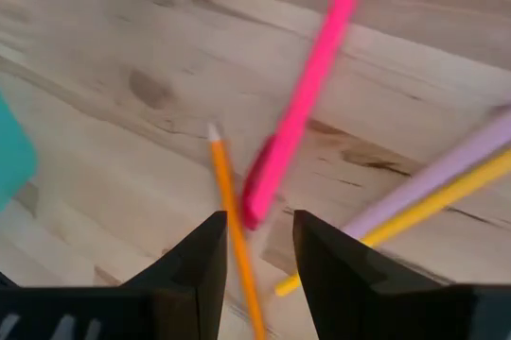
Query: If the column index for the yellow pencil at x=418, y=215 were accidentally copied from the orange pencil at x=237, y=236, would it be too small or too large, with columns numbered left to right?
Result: too small
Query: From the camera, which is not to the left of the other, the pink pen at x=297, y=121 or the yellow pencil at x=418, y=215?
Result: the yellow pencil
